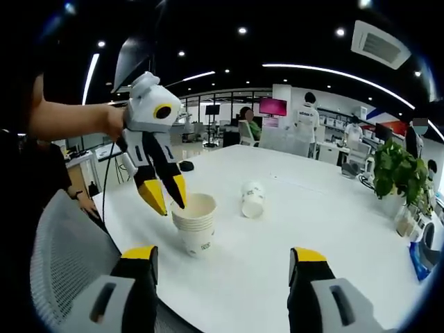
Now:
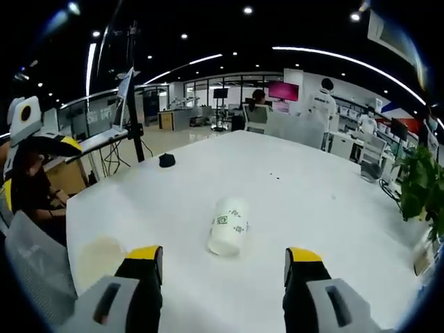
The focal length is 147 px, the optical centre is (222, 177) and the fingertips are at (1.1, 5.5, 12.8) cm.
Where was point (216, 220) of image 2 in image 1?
[245, 193]
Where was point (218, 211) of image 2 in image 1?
[245, 189]
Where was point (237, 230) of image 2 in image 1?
[260, 197]
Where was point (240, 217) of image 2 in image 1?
[260, 191]
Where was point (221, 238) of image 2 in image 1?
[252, 202]
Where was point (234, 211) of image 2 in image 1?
[255, 187]
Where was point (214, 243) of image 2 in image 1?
[247, 207]
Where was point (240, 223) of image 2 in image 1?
[261, 193]
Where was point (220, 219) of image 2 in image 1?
[249, 192]
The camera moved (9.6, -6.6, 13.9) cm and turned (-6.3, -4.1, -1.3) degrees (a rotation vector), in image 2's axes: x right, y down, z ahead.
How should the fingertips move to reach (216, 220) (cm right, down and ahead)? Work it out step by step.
Match in image 1: (245, 193)
Lens distortion: small
Corrected for the turn = (245, 193) rotated by (6.3, 4.1, 1.3) degrees = (256, 178)
Parallax in y = 178 - 220 = -42 px
Pixels from centre = 178 - 177 = 1 px
Depth = (focal length * move down - pixels from centre * move ahead) / parallax = (147 * (-6.6) - 1 * 13.9) / (-42) = (-970.2 - 13.9) / (-42) = -984.1 / (-42) = 23.4 cm
Right of the camera ~ -1.1 cm
Down from the camera ~ 7.0 cm
From the fingertips = (right, down, depth) - fingertips = (-1.1, 7.0, 23.4) - (1.1, 5.5, 12.8) = (-2.2, 1.5, 10.6) cm
Between the fingers? no
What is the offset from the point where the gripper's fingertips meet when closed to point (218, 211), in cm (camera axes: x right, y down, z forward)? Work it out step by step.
Match in image 1: (245, 189)
Lens distortion: small
Corrected for the turn = (245, 189) rotated by (6.3, 4.1, 1.3) degrees = (256, 174)
Parallax in x = 256 - 218 = 38 px
Pixels from centre = 256 - 222 = 34 px
Depth = (focal length * move right - pixels from centre * move ahead) / parallax = (147 * 9.6 - 34 * 13.9) / 38 = (1411.2 - 472.6) / 38 = 938.6 / 38 = 24.7 cm
Right of the camera = (x - centre x) * depth / focal length = (218 - 222) * 24.7 / 147 = -0.7 cm
Down from the camera = (y - centre y) * depth / focal length = (211 - 177) * 24.7 / 147 = 5.7 cm
From the fingertips = (right, down, depth) - fingertips = (-0.7, 5.7, 24.7) - (1.1, 5.5, 12.8) = (-1.8, 0.2, 11.9) cm
Between the fingers? no
